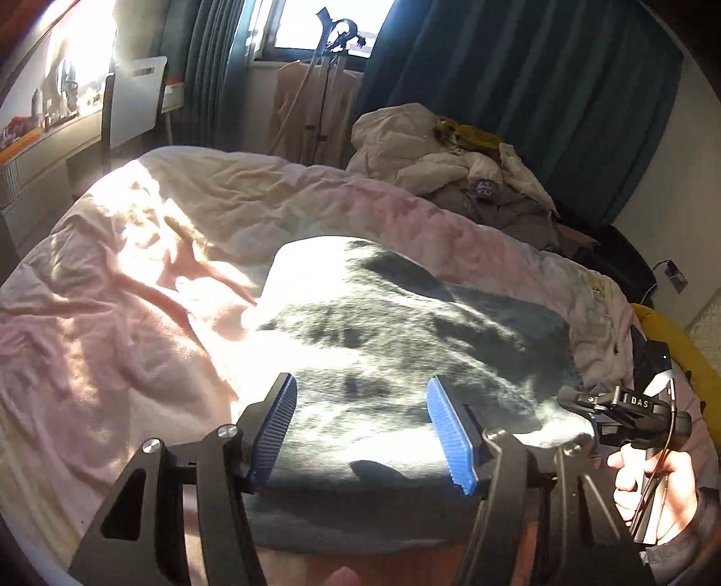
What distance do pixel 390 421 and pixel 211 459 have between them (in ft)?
0.37

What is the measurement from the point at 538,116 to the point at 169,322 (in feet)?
5.33

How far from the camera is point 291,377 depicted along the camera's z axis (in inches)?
4.37

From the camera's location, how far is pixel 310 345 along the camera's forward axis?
180mm

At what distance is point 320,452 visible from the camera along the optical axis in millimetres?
131

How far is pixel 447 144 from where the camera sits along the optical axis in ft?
3.02

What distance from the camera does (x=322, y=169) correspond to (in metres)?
0.45

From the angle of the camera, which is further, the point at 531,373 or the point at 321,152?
the point at 321,152

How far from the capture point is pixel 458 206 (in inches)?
33.84

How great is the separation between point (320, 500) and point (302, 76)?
4.663ft

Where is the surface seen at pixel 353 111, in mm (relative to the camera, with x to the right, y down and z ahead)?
(-29, -929, 1073)

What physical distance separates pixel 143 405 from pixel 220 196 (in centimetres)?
30.3

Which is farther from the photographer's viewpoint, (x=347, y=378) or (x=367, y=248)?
(x=367, y=248)

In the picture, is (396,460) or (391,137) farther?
(391,137)

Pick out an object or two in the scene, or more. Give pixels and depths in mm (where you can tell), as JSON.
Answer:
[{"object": "jeans", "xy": [406, 342], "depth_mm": 188}, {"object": "pink duvet", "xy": [113, 315]}]

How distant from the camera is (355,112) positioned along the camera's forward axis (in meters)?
1.07

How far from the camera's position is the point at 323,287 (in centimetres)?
20.3

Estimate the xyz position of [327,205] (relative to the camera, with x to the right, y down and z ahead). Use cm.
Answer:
(-4.9, -15.4, 39.5)
